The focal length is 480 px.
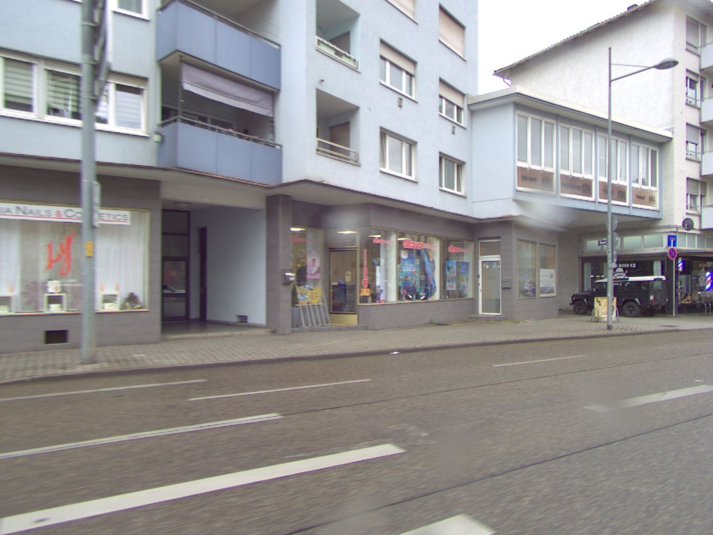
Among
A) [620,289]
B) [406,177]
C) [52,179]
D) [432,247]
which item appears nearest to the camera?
[52,179]

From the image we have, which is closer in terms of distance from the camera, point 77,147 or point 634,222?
point 77,147

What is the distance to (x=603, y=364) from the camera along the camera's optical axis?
897 cm

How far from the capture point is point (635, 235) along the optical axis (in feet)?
91.1

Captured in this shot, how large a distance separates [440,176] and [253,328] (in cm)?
1020

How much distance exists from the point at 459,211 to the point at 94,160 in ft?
43.3

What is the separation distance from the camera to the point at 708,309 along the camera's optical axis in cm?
2695

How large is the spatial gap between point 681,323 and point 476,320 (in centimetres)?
816

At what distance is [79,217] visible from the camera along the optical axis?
10.5 metres

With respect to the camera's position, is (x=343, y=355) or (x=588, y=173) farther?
(x=588, y=173)

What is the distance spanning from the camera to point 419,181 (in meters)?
17.7

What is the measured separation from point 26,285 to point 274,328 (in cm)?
617

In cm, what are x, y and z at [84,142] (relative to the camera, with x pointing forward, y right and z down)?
(895, -526, -233)

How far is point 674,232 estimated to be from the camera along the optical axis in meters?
26.7

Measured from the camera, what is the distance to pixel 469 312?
67.1ft

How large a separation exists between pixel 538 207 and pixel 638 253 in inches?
342

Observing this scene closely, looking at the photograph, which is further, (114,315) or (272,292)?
(272,292)

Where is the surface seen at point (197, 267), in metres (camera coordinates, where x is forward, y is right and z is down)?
(16.46, -5.58, 0.01)

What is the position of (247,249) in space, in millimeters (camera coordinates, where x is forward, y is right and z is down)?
(14238, -3297, -524)

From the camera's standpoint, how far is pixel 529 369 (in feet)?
27.5

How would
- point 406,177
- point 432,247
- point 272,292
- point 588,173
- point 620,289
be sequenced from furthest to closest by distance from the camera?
point 620,289 > point 588,173 > point 432,247 > point 406,177 > point 272,292

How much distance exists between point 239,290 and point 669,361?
10.7m

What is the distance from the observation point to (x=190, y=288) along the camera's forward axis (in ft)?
53.3
